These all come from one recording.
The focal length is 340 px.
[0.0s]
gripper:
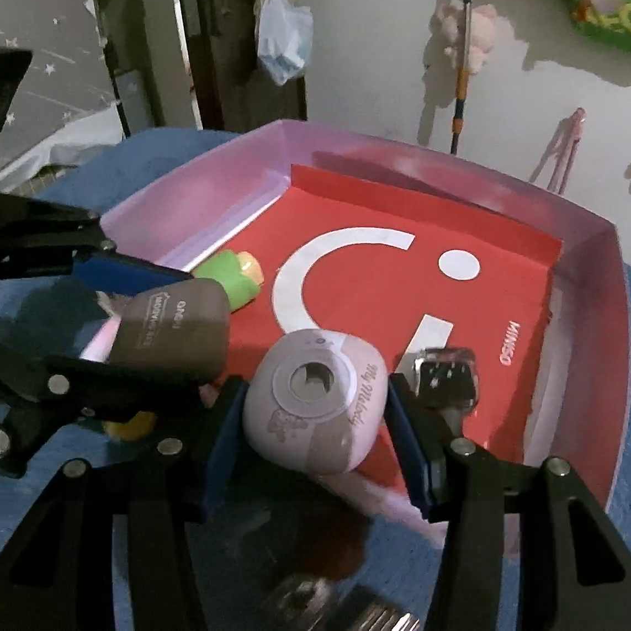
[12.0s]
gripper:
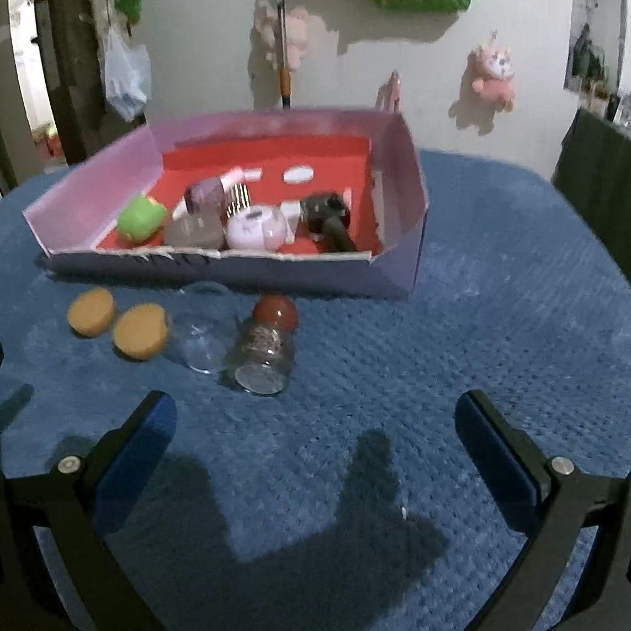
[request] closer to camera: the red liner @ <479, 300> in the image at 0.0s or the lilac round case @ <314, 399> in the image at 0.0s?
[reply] the lilac round case
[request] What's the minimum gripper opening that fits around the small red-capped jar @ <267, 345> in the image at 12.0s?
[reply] 2.7 centimeters
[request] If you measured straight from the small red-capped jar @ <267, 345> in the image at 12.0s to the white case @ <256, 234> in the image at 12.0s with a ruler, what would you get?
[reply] 10.0 centimeters
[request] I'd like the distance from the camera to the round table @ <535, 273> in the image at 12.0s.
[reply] 23.0 centimeters
